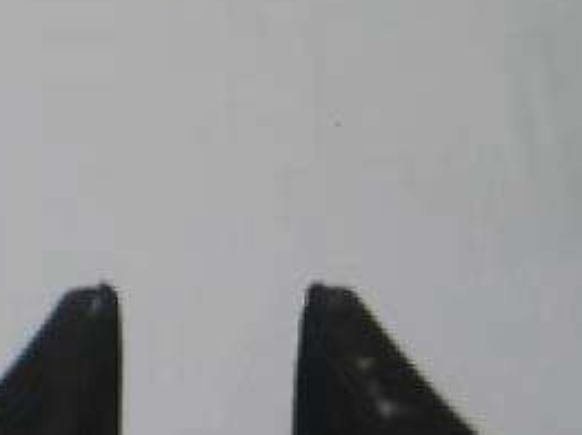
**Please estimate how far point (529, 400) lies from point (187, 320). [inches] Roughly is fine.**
roughly 4 in

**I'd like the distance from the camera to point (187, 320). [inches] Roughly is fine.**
roughly 15 in

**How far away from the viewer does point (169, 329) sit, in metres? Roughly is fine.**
roughly 0.37 m

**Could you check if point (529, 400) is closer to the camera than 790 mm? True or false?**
true

